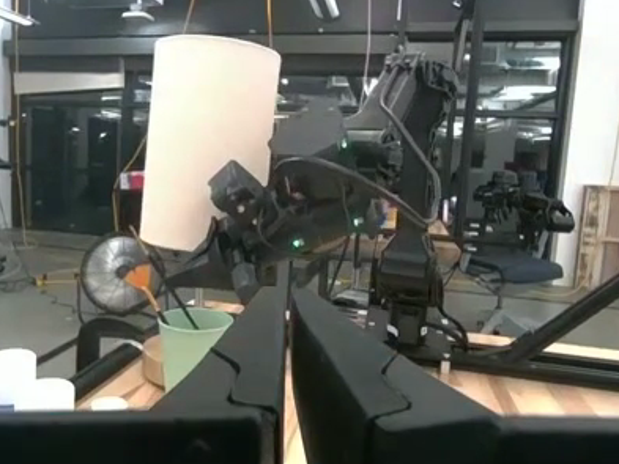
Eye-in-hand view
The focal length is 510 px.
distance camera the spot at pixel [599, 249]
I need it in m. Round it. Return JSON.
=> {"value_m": 4.1}
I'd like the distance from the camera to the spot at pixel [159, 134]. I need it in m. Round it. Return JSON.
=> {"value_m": 0.6}
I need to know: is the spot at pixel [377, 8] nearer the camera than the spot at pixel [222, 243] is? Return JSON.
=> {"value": false}
